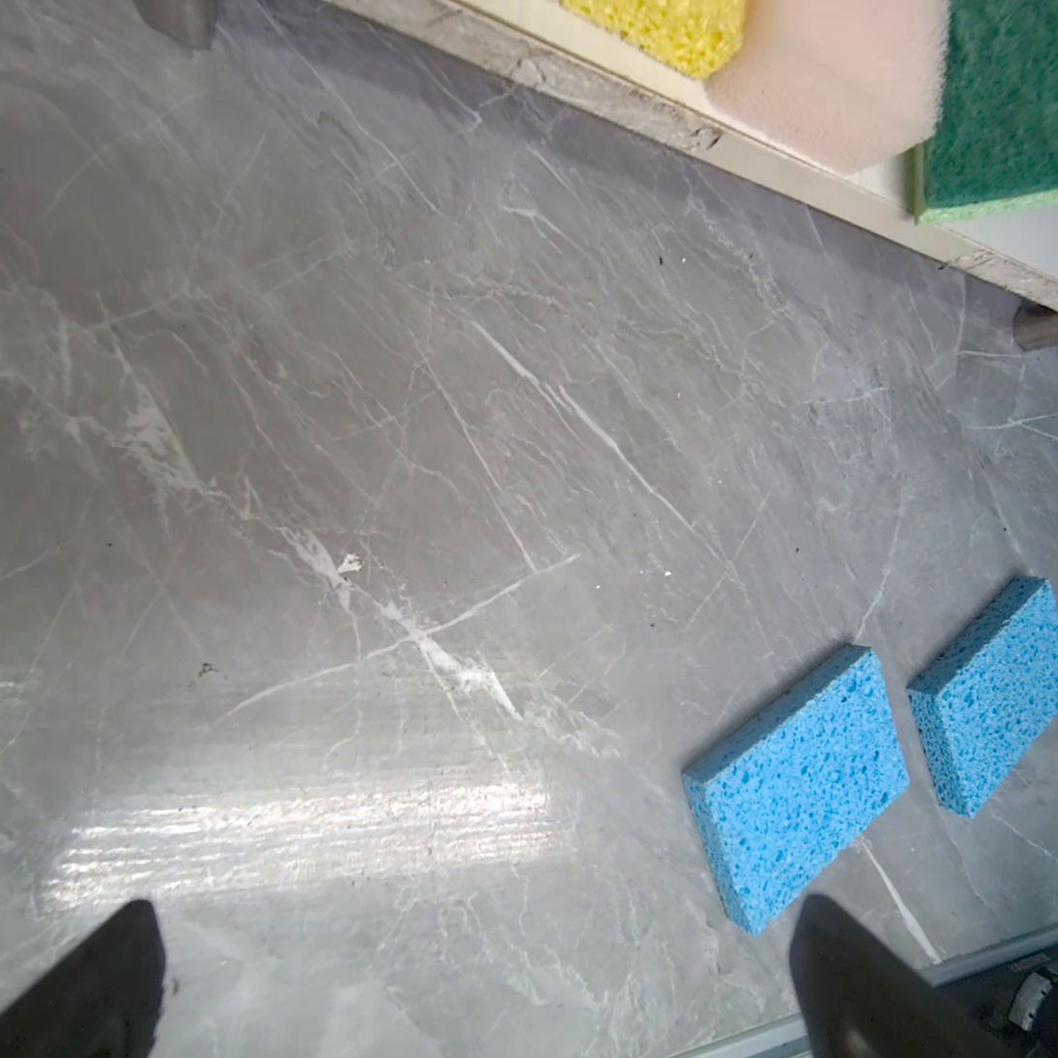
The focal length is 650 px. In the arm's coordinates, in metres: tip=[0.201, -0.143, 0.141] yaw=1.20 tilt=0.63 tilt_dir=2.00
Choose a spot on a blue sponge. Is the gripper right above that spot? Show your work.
Blue sponge: pixel (807, 772)
Going straight down, the gripper lands at: (302, 724)
Error right in the picture ≈ 0.221 m
Error up in the picture ≈ -0.044 m
Picture right, in the arm's axes = (cos(yaw), sin(yaw)) = (cos(1.20), sin(1.20)) = (0.362, 0.932)
Picture up, in the arm's axes = (-sin(yaw), cos(yaw)) = (-0.932, 0.362)
Move = error right · picture right + error up · picture up = 0.221 · (0.362, 0.932) + (-0.044) · (-0.932, 0.362) = (0.121, 0.190) m
Goal = tip + move = (0.201, -0.143) + (0.121, 0.190) = (0.322, 0.047) m
Distance to move = √(0.121² + 0.190²) = 0.225 m
Lined up (within 0.02 m)? 0.225 ≥ 0.02, so no
